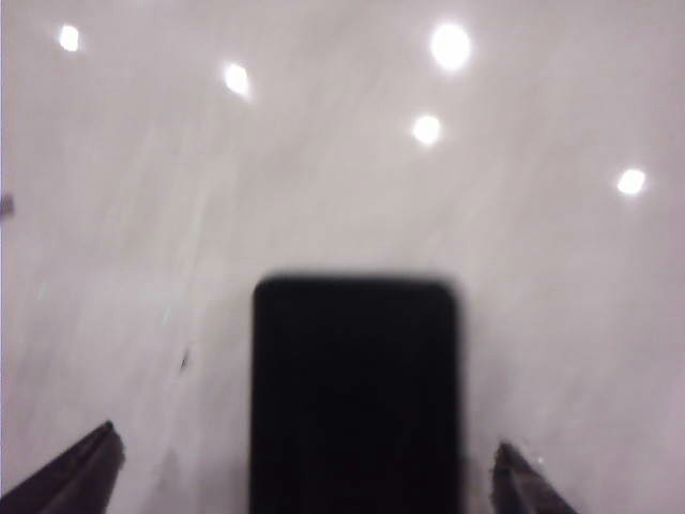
<question>In this photo, does the spot at (397, 290) lie less than 7 cm from the point the shot was taken from?
(A) No
(B) Yes</question>
<answer>A</answer>
<question>Which has the larger distance to the camera, the spot at (78, 148) or the spot at (640, 468)?
(A) the spot at (640, 468)
(B) the spot at (78, 148)</question>
<answer>B</answer>
<question>What's the camera's distance to the spot at (65, 381)?
(A) 25.3 cm
(B) 66.3 cm
(C) 15.6 cm
(D) 41.0 cm</question>
<answer>C</answer>
<question>Work out how far the spot at (352, 243) is from the camera's viewpoint.
(A) 23.9 cm
(B) 14.5 cm
(C) 8.8 cm
(D) 5.3 cm</question>
<answer>B</answer>
<question>How far away from the viewer does the spot at (482, 374) sit?
(A) 7.3 cm
(B) 13.8 cm
(C) 3.9 cm</question>
<answer>B</answer>
<question>What distance separates the spot at (202, 56) from the camera?
(A) 15.5 cm
(B) 8.8 cm</question>
<answer>A</answer>
